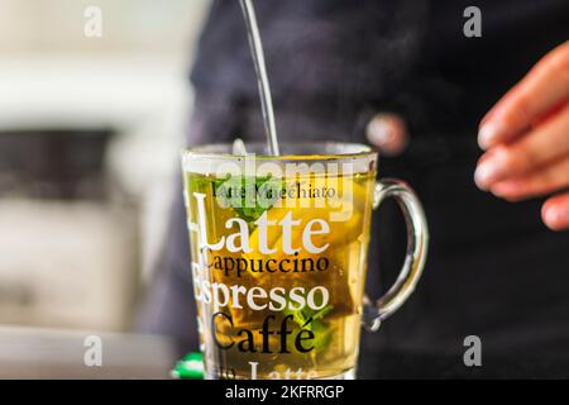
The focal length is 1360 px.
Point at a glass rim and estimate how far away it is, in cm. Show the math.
Position in the image: (286, 156)
Endpoints: (182, 151), (374, 151)
Size in the image = 374 - 182 = 192 px
Real size ~ 8.4 cm
Distance = focal length * real size / size in the image = 1360 * 8.4 / 192 = 59.5 cm
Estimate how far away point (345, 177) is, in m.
0.575
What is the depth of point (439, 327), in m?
0.865
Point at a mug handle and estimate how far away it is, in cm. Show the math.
Position in the image: (411, 256)
Endpoints: (377, 329), (409, 186)
Size in the image = sqrt((409 - 377)**2 + (329 - 186)**2) = 147 px
Real size ~ 6.6 cm
Distance = focal length * real size / size in the image = 1360 * 6.6 / 147 = 61.1 cm
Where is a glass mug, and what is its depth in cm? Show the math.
Position in the image: (288, 257)
Endpoints: (276, 376), (301, 143)
Size in the image = sqrt((301 - 276)**2 + (376 - 143)**2) = 234 px
Real size ~ 9.9 cm
Distance = focal length * real size / size in the image = 1360 * 9.9 / 234 = 57.5 cm
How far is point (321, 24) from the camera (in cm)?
87.1
